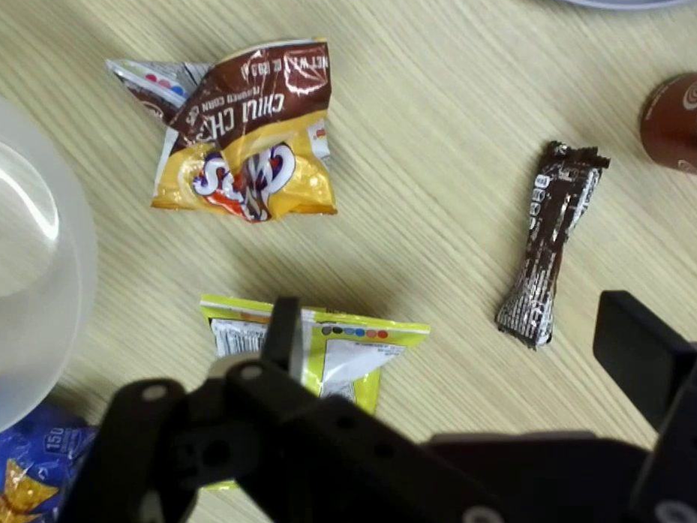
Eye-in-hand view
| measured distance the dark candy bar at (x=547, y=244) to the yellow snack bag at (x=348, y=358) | 13.3 cm. |
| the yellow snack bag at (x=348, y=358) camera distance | 30.5 cm. |
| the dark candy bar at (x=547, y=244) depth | 32.2 cm. |
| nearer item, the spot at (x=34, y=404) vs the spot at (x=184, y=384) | The spot at (x=34, y=404). |
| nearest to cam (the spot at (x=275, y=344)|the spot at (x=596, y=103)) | The spot at (x=275, y=344). |
